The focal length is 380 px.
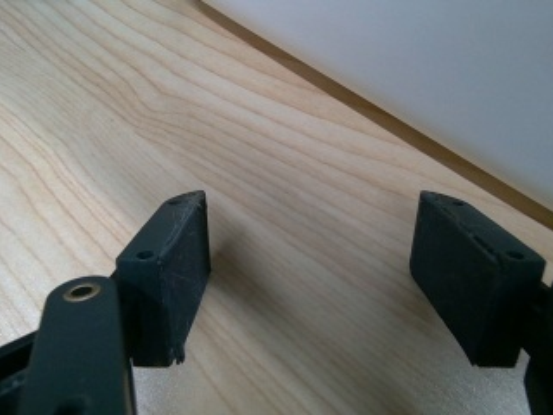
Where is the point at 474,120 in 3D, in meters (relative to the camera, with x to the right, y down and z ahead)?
(0.053, -0.023, 0.100)

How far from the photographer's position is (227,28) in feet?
0.517

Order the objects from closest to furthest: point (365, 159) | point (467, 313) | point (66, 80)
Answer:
point (467, 313) → point (365, 159) → point (66, 80)

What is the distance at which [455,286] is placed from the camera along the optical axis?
0.077m

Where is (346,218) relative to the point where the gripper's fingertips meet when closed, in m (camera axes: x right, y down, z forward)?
(0.011, -0.003, 0.001)

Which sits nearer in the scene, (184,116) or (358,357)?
(358,357)

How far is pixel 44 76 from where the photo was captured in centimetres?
14.5

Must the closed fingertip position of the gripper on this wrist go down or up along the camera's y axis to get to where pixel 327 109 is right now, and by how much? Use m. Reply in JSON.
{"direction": "up", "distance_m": 0.042}

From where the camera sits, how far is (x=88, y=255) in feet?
0.357

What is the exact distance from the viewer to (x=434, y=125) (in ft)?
0.363

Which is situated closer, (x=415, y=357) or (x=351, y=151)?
(x=415, y=357)

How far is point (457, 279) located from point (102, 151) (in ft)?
0.371

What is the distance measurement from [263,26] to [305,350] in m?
0.109

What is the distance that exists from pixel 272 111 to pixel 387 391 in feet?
0.311

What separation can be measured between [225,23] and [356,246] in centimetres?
11.2

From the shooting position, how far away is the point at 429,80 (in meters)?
0.102

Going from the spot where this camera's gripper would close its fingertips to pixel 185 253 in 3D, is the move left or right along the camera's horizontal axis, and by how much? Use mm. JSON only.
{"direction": "left", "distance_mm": 27}

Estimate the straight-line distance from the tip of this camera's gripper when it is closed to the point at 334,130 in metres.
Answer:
0.039

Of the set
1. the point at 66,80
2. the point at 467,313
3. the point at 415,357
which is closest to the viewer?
the point at 467,313

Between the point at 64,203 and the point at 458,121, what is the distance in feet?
0.393

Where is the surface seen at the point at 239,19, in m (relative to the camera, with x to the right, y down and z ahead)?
(-0.014, -0.070, 0.141)

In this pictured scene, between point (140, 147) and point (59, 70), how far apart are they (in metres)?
0.055

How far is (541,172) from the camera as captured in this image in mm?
96

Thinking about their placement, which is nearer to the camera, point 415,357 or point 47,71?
point 415,357

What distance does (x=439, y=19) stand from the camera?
90 millimetres

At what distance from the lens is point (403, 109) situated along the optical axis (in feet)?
0.376

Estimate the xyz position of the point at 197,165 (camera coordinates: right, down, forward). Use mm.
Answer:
(-26, -14, 123)
